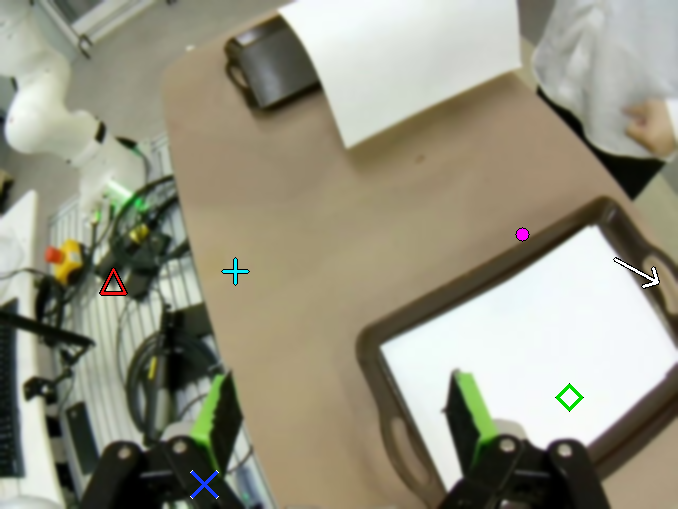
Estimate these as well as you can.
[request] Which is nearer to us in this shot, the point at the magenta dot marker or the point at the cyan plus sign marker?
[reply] The point at the magenta dot marker
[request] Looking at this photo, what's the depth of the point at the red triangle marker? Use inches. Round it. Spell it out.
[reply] Twenty-nine inches
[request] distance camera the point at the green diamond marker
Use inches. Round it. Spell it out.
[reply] Fourteen inches
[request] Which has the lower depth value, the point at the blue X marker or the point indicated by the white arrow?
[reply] The point at the blue X marker
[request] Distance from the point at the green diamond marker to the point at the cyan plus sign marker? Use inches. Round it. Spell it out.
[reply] Eighteen inches
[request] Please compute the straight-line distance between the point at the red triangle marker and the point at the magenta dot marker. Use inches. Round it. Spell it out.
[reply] Thirty-one inches
